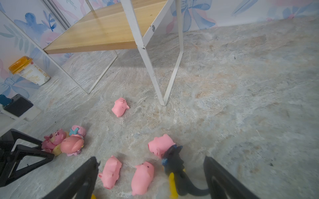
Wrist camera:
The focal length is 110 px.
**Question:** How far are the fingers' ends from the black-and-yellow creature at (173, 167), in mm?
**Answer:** Roughly 88 mm

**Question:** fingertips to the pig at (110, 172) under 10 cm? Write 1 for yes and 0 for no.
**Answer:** 0

